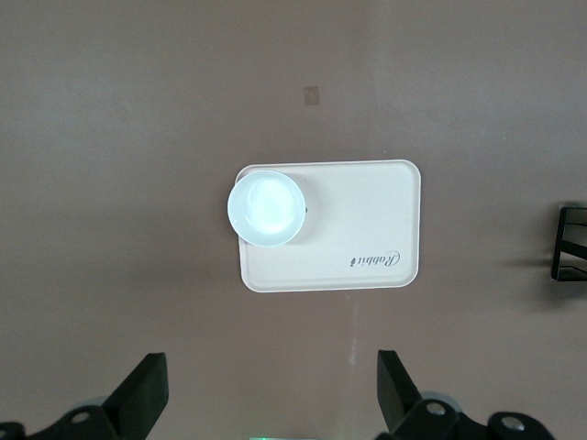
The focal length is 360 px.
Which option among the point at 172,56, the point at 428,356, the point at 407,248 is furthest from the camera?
the point at 428,356

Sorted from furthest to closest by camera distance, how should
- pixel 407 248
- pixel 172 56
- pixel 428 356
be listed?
pixel 428 356 → pixel 407 248 → pixel 172 56

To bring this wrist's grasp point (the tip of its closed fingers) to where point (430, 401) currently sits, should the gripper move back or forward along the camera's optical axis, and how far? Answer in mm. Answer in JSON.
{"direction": "back", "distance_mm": 56}

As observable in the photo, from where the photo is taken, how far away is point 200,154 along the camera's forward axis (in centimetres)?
58.1

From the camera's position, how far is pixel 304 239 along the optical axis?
23.99 inches

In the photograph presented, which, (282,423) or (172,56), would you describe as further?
(282,423)

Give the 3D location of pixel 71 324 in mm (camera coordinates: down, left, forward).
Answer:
(180, 405, 633)

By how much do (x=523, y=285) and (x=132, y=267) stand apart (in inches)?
27.28

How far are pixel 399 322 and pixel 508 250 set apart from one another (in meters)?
0.23

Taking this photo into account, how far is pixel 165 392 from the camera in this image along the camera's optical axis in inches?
5.93

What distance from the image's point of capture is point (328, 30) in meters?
0.55

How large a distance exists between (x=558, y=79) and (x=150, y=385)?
2.314 feet

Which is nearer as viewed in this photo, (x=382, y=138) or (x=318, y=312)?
(x=382, y=138)

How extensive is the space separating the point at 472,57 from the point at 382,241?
0.33m

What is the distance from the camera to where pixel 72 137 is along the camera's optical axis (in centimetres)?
57.3

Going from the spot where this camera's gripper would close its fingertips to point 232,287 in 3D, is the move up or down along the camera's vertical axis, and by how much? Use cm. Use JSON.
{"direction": "down", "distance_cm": 4.9}

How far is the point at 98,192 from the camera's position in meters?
0.59

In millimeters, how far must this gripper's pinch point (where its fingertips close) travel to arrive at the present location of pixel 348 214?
455

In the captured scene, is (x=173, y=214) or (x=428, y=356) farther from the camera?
(x=428, y=356)

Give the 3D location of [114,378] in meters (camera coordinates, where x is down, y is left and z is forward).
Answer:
(0.286, 0.338, 0.654)

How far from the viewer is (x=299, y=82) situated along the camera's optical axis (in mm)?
562

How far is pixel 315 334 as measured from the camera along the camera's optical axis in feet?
2.11

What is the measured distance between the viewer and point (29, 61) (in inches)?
21.69

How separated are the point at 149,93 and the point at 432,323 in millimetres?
623

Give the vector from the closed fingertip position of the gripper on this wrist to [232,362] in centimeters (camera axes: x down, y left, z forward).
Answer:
(19.3, 10.7, 48.8)

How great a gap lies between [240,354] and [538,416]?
586 mm

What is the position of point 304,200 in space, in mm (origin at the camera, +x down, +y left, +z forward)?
(-36, -12, 540)
